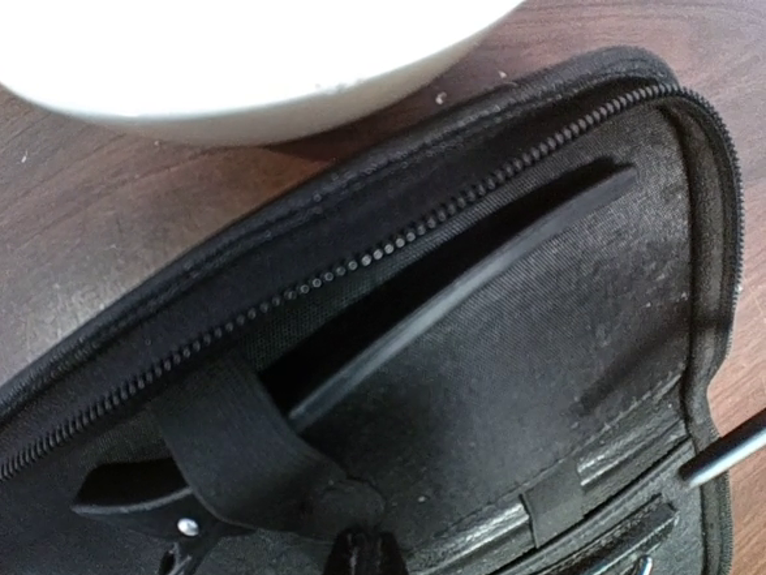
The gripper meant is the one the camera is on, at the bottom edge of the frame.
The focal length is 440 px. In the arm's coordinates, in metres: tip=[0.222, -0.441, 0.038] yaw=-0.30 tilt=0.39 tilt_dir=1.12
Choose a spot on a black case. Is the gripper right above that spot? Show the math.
Black case: at (524, 420)
Where the gripper would land: (360, 513)
Gap right in the picture: about 0.039 m
Gap up in the picture: about 0.031 m
Picture right, in the arm's axes = (cos(yaw), sin(yaw)) = (cos(-0.30), sin(-0.30)) = (0.955, -0.296)
Picture up, in the arm's axes = (-sin(yaw), cos(yaw)) = (0.296, 0.955)
Move = gap right * picture right + gap up * picture up = 0.039 * (0.955, -0.296) + 0.031 * (0.296, 0.955) = (0.046, 0.018) m
Goal = tip + move = (0.222, -0.441) + (0.046, 0.018) = (0.268, -0.423) m
Distance to move = sqrt(0.046^2 + 0.018^2) = 0.049 m
Lined up (within 0.02 m)? 0.049 >= 0.02, so no
